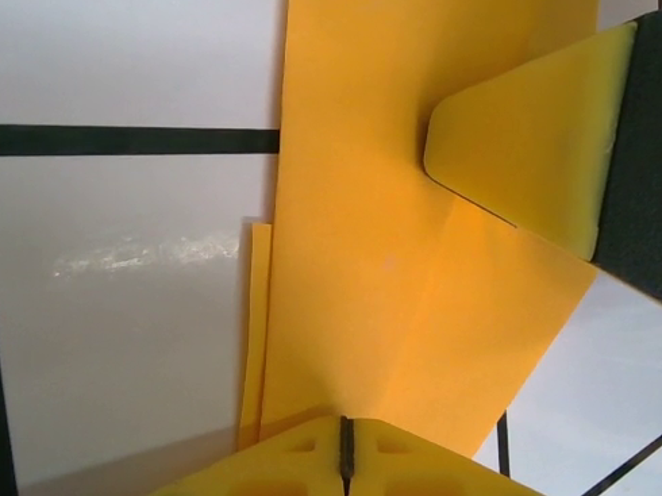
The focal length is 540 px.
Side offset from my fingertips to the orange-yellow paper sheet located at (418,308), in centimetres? right 1.4
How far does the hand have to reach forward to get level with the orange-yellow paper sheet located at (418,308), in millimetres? 24
